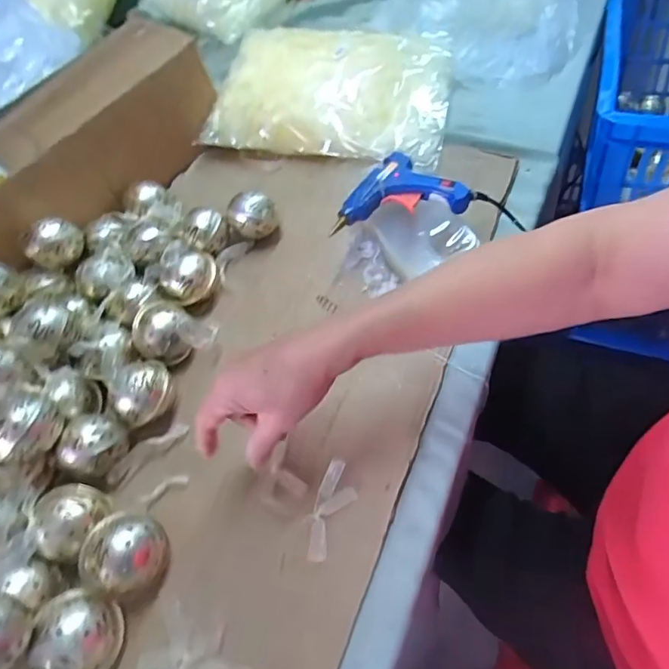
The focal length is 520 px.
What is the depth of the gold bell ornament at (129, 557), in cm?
39.2
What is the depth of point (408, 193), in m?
0.516
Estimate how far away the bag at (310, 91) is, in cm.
66.2
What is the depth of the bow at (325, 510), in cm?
41.2
